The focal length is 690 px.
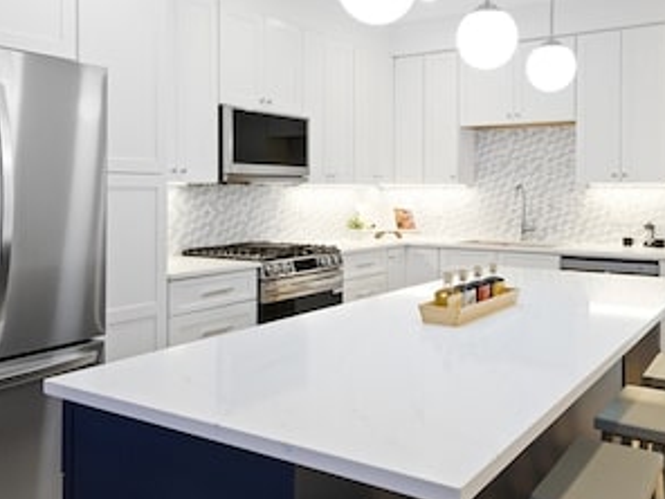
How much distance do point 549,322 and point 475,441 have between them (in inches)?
41.5

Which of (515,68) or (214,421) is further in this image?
(515,68)

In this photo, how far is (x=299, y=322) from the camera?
7.08ft

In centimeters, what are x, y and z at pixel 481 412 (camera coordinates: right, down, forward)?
(28, 30, 129)

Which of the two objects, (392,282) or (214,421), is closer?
(214,421)

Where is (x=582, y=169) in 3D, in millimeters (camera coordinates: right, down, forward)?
(1794, -571, 4749)

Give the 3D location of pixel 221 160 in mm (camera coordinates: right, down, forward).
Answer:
(-643, -530, 4101)

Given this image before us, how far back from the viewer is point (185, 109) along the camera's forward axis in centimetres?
388

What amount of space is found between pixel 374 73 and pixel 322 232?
4.41 feet

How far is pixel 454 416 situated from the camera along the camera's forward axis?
1271 mm

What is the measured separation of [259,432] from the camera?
47.6 inches

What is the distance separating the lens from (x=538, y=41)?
4916mm

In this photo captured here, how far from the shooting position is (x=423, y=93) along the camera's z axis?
5.48 meters

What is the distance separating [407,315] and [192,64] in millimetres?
2331

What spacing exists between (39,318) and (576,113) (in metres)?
3.71

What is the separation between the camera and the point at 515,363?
1.64 metres

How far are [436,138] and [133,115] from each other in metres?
2.87

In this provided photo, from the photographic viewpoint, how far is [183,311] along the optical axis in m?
3.48

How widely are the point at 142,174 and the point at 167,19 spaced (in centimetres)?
103

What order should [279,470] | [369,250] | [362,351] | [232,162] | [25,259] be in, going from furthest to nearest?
1. [369,250]
2. [232,162]
3. [25,259]
4. [362,351]
5. [279,470]

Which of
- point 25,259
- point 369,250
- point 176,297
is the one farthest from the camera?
point 369,250

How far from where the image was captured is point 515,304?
244 cm

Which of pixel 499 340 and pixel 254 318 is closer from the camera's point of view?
pixel 499 340
